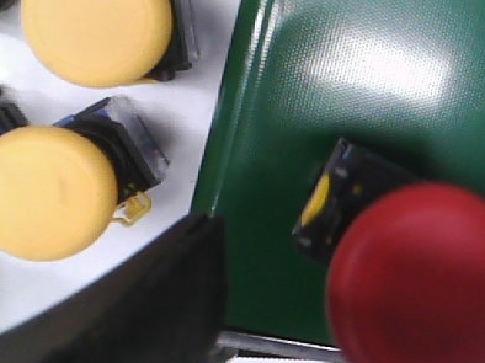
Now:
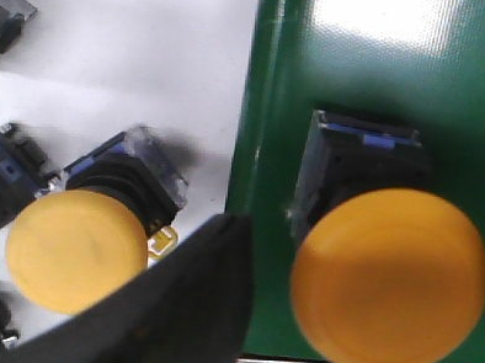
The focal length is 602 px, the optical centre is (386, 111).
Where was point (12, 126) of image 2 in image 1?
out of view
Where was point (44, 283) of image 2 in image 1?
[5, 221]
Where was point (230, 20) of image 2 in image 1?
out of view
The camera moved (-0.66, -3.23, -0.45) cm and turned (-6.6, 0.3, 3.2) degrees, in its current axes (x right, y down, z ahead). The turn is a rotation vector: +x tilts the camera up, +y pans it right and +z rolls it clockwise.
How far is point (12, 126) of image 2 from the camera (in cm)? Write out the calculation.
In image 1: out of view, so can't triangulate
Depth by eye ≈ 23.1 cm
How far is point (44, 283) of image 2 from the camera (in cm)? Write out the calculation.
In image 1: (5, 221)
Lens distortion: small
With the camera's turn undone = (5, 221) rotated by (6.6, -0.3, -3.2) degrees = (12, 172)
Disparity in y = 172 − 283 = -111 px
Pixels from centre = 172 − 111 = 61 px
Depth = (focal length × move down − pixels from centre × move ahead) / disparity = (602 × (-3.23) − 61 × (-0.45)) / (-111) = (-1944.46 − (-27.45)) / (-111) = -1917.01 / (-111) = 17.3 cm
